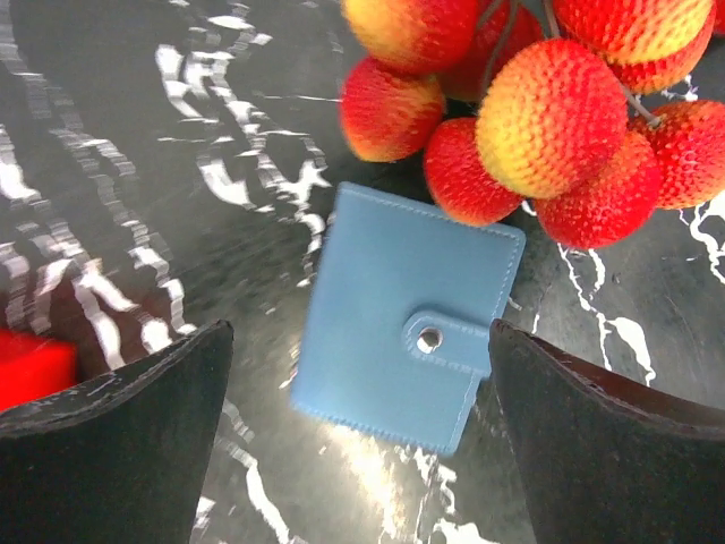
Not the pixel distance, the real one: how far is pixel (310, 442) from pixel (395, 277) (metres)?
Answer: 0.10 m
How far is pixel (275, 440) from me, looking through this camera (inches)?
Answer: 9 in
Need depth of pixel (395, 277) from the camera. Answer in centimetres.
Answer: 19 cm
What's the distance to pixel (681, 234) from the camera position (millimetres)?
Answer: 181 mm
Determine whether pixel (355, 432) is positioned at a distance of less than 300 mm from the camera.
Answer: yes
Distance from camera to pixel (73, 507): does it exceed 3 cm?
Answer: yes
